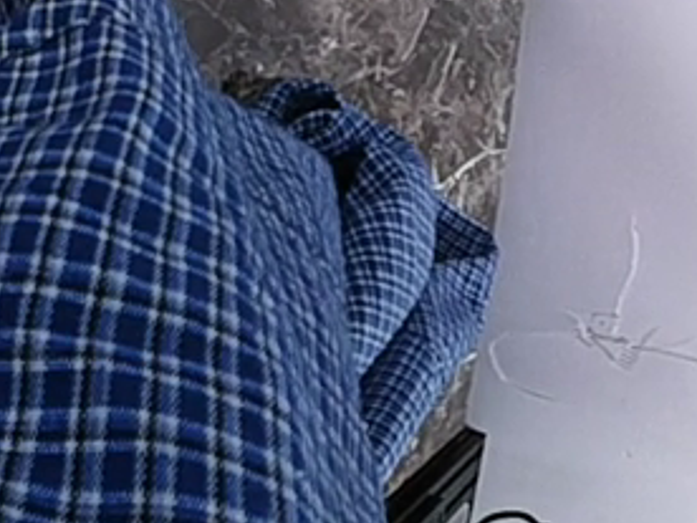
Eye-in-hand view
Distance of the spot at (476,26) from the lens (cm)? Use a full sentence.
The estimated depth of the spot at (476,26) from the camera is 56.3 centimetres.
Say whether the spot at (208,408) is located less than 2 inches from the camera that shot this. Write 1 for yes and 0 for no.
0
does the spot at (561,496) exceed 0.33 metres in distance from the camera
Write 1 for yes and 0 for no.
1
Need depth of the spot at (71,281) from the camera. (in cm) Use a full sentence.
From the lens, the spot at (71,281) is about 9.5 centimetres away.
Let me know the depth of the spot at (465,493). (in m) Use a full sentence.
The camera sees the spot at (465,493) at a depth of 0.778 metres.
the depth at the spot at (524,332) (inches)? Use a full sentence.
Measured from the camera, the spot at (524,332) is 29.6 inches away.
